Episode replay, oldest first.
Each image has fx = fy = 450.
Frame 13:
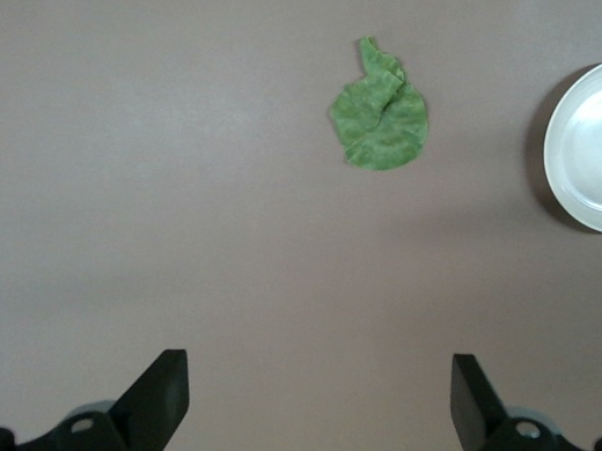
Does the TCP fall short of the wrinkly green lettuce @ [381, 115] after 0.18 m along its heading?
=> Yes.
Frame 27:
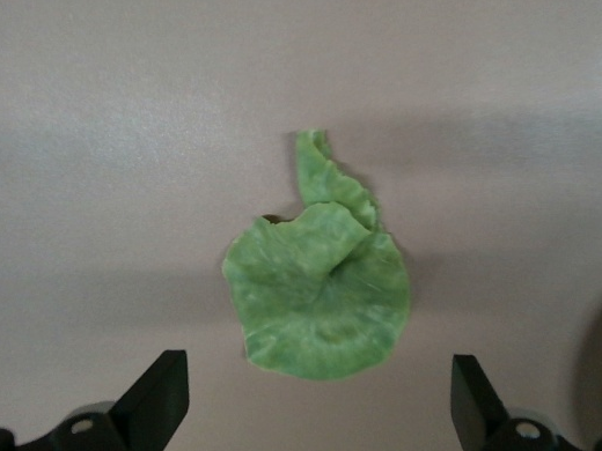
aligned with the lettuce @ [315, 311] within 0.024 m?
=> Yes.
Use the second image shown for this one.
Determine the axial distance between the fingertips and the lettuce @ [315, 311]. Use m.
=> The lettuce @ [315, 311]: 0.100 m.
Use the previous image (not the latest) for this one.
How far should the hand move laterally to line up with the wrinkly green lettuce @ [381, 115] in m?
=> About 0.047 m to the right.
